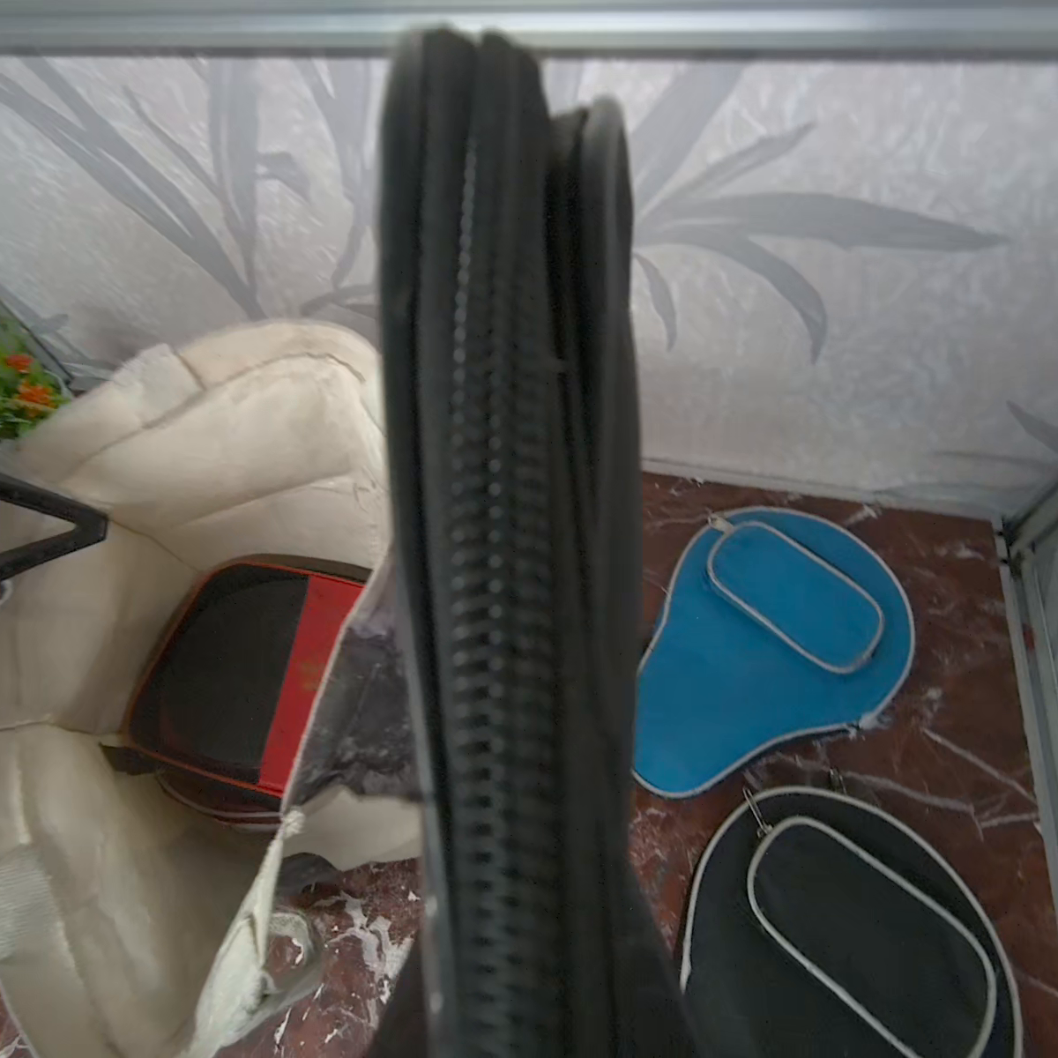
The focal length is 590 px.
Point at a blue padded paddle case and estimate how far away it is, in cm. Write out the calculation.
Position in the image: (759, 677)
Edge pixels: (738, 769), (827, 521)
Size in the image = √((827 - 738)² + (769 - 521)²) = 263 px
Actual size ≈ 22.8 cm
Depth = focal length × actual size / size in the image = 590 × 22.8 / 263 = 51.1 cm
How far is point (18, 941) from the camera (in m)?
0.285
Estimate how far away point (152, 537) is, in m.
0.468
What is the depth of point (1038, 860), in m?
0.433
